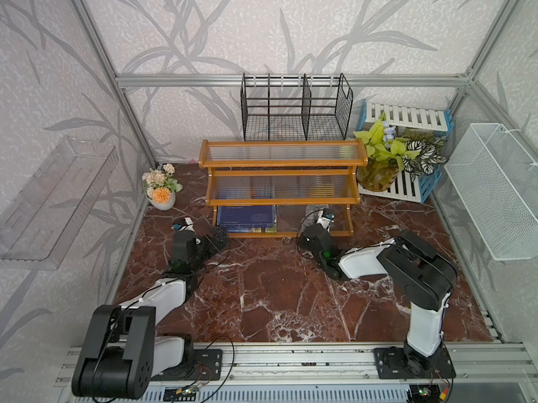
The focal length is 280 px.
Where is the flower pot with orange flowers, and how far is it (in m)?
(161, 189), 0.999 m
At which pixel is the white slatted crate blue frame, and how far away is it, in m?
(406, 121), 0.987 m
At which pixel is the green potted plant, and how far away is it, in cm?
(385, 156), 92.7 cm
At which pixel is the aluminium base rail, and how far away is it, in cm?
(495, 360), 77.1 cm
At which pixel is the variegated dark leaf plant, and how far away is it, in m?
(428, 145), 0.913 m
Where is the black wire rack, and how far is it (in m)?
(275, 107), 1.071 m
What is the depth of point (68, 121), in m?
0.78
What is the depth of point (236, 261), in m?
0.94
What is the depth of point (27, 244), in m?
0.62
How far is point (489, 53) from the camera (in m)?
0.88
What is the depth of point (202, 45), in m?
0.89
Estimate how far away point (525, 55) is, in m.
0.77
